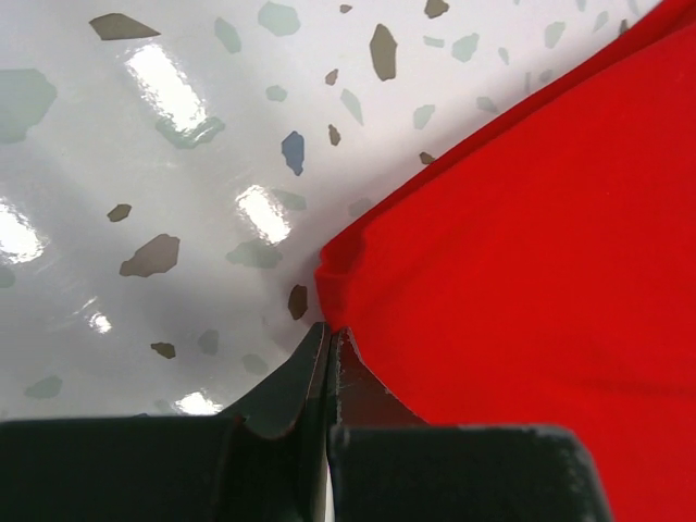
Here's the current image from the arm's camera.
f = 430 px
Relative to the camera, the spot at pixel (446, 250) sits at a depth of 8in.
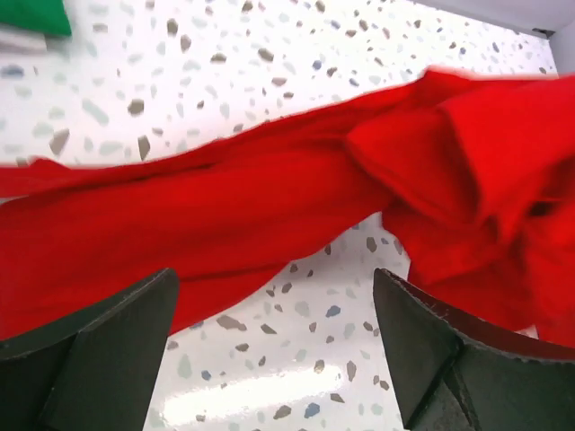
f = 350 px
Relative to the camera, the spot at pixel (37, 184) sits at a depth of 12in.
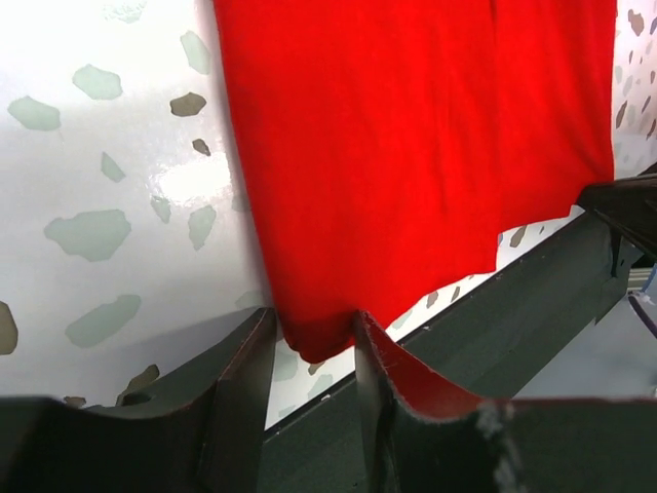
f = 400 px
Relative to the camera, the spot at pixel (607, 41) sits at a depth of 9in.
